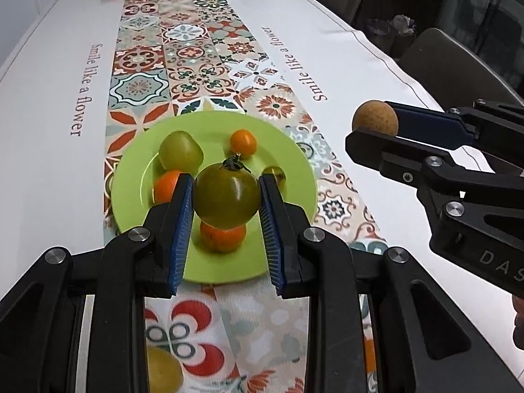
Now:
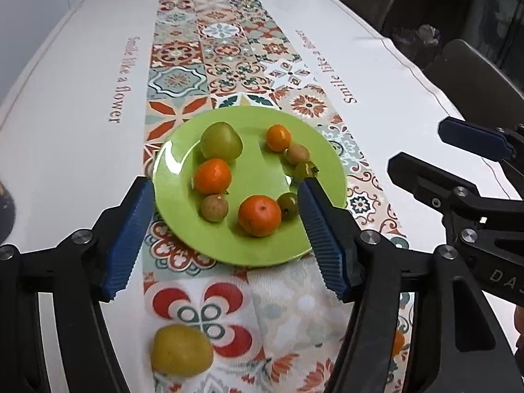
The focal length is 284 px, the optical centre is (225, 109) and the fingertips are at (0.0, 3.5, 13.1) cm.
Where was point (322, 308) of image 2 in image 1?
[296, 320]
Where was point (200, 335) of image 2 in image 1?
[168, 355]
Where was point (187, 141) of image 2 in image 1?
[146, 153]
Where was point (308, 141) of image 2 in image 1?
[274, 145]
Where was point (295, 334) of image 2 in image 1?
[269, 349]
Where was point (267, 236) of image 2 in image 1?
[233, 250]
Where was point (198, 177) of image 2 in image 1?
[157, 191]
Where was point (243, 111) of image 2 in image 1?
[204, 117]
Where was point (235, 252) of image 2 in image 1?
[200, 269]
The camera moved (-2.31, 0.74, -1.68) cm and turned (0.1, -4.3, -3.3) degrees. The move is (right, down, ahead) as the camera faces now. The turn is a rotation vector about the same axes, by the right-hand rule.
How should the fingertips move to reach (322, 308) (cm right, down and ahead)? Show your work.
Same point in image 1: (296, 320)
Lens distortion: too large to triangulate
Estimated depth: about 20.6 cm
Right of the camera: about 9.0 cm
Down from the camera: about 18.5 cm
Offset = (right, down, depth) - fingertips = (9.0, 18.5, 20.6) - (0.0, 3.5, 13.1) = (9.0, 15.0, 7.5) cm
Between the fingers? no
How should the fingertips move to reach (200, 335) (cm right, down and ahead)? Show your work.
Same point in image 1: (168, 355)
Lens distortion: too large to triangulate
Estimated depth: about 16.5 cm
Right of the camera: about -2.0 cm
Down from the camera: about 17.2 cm
Offset = (right, down, depth) - fingertips = (-2.0, 17.2, 16.5) - (0.0, 3.5, 13.1) = (-2.0, 13.7, 3.4) cm
Between the fingers? no
